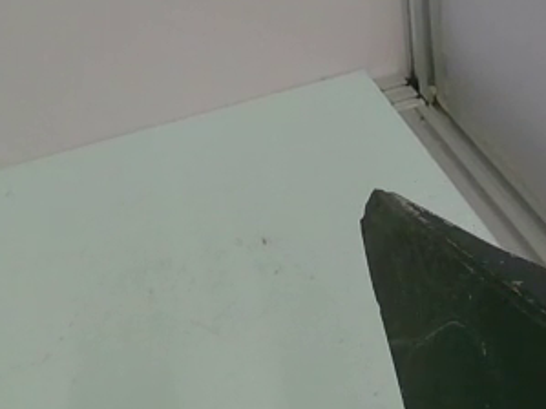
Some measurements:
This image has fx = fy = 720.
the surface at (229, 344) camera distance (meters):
0.544
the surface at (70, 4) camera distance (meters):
0.700
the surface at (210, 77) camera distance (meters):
0.787
